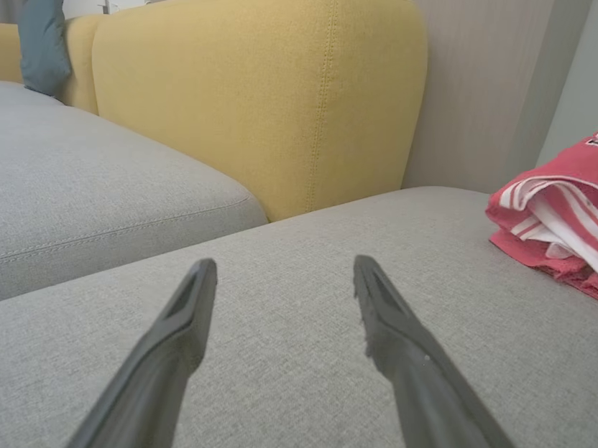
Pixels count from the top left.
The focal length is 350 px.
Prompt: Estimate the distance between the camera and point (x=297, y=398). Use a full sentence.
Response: Seen from the camera, point (x=297, y=398) lies at a depth of 165 mm.

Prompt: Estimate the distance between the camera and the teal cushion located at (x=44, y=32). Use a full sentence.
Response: Seen from the camera, the teal cushion located at (x=44, y=32) lies at a depth of 1314 mm.

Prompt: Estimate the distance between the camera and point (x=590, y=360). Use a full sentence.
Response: Seen from the camera, point (x=590, y=360) lies at a depth of 214 mm.

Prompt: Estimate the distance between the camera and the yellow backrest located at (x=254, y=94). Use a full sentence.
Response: Seen from the camera, the yellow backrest located at (x=254, y=94) lies at a depth of 609 mm.

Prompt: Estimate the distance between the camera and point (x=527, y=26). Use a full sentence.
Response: Seen from the camera, point (x=527, y=26) lies at a depth of 579 mm.

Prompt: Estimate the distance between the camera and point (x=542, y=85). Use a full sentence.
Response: Seen from the camera, point (x=542, y=85) lies at a depth of 645 mm.

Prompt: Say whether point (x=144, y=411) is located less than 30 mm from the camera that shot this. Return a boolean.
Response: False

